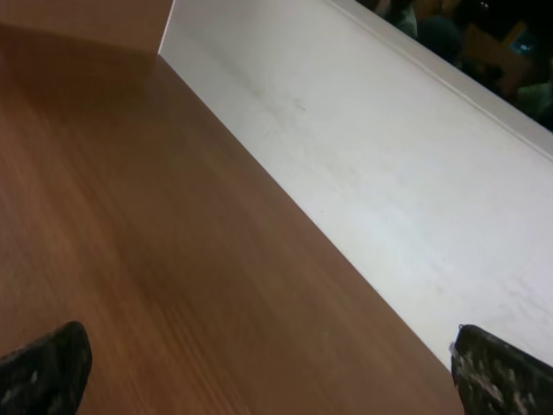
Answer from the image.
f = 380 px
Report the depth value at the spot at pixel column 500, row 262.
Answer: 589 mm.
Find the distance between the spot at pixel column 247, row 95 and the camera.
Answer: 889 mm.
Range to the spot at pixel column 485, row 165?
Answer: 584 mm.
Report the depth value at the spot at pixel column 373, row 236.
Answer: 727 mm.
